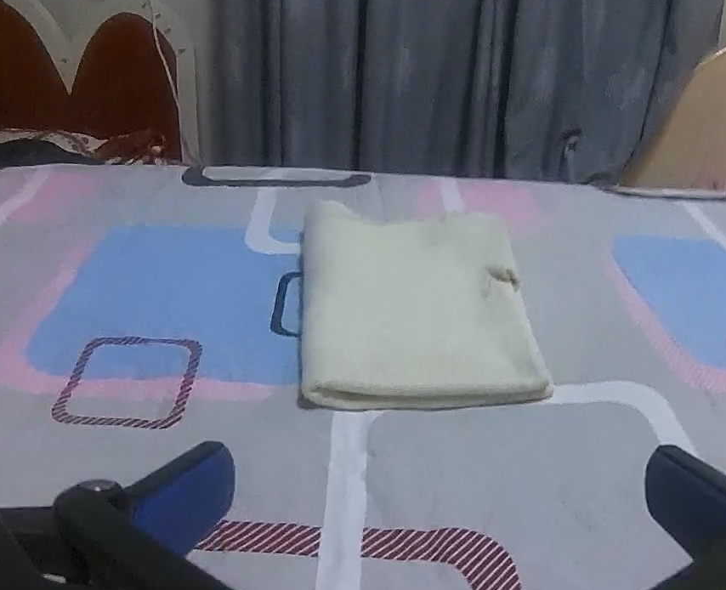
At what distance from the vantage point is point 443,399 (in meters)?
0.46

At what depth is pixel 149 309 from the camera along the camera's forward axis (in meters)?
0.57

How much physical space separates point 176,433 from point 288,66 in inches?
48.60

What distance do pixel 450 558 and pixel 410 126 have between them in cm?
138.8

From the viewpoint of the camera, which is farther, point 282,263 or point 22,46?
point 22,46

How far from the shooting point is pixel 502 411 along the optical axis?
0.46m

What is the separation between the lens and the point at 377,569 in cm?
34.0

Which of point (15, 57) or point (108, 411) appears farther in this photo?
point (15, 57)

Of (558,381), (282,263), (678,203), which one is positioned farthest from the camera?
(678,203)

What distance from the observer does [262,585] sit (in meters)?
0.33

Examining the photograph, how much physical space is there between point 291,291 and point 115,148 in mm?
1164

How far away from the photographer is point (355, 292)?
0.55 metres

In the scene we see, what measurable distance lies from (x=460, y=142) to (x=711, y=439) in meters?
1.31

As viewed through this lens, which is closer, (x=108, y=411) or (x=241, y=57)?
(x=108, y=411)

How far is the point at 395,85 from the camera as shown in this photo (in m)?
1.54

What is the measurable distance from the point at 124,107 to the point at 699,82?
154.7 cm

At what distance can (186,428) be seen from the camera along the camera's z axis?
441 mm

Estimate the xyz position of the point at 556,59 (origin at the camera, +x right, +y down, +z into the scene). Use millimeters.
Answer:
(471, -595, 1464)

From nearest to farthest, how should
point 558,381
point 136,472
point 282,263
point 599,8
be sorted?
point 136,472
point 558,381
point 282,263
point 599,8

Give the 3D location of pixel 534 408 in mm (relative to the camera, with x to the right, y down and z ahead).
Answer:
(127, 85, 458)

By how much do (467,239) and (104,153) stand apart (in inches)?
47.79

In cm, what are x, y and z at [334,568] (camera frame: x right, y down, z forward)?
(-1.9, 15.5, 34.1)

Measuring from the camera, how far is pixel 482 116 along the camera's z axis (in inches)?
61.58
